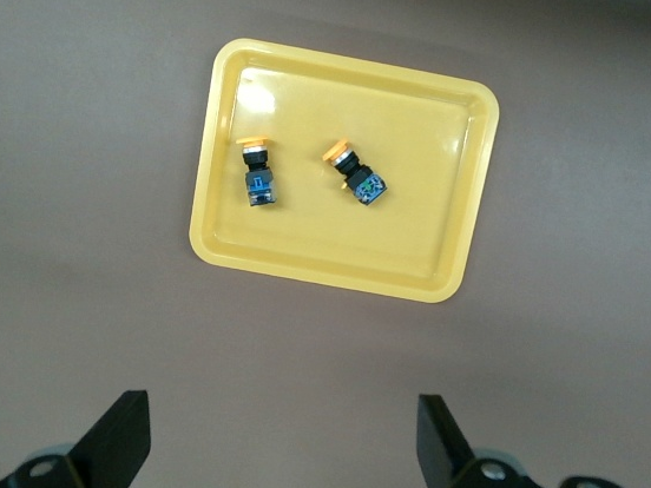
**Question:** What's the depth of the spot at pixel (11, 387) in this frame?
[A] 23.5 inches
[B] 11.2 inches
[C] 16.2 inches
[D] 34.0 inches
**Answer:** [A]

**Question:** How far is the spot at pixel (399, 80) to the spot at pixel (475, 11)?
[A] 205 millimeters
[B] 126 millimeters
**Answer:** [B]

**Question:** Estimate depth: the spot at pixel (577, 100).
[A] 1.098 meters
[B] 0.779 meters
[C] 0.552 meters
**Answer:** [C]

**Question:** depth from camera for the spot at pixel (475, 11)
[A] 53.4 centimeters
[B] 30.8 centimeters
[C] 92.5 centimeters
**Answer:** [A]

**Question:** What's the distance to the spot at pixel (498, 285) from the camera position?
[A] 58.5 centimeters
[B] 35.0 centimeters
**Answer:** [A]

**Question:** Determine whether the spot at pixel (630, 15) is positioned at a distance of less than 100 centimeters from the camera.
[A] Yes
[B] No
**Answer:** [A]

